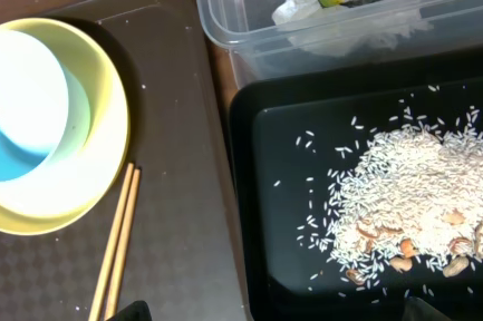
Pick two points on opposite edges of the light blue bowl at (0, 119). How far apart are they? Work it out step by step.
True size ≈ 11.6 cm
Endpoints: (0, 31), (0, 181)
Size in pixels = 181 − 31 = 150 px
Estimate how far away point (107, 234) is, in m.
0.32
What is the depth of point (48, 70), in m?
0.31
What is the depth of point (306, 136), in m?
0.29
